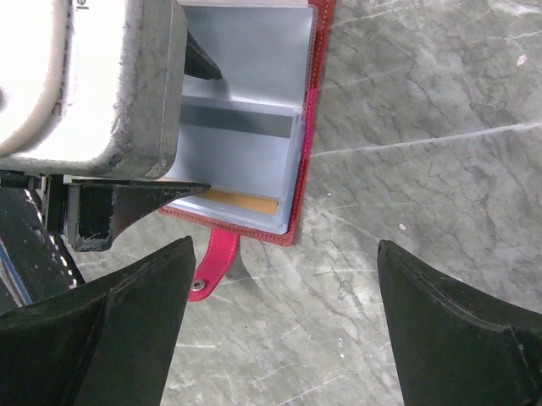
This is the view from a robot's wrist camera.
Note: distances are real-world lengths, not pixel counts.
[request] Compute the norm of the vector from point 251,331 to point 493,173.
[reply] 0.188 m
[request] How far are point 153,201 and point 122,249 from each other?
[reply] 0.142 m
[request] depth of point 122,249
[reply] 0.299 m
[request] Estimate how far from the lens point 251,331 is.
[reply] 0.265 m
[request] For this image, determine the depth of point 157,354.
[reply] 0.114 m
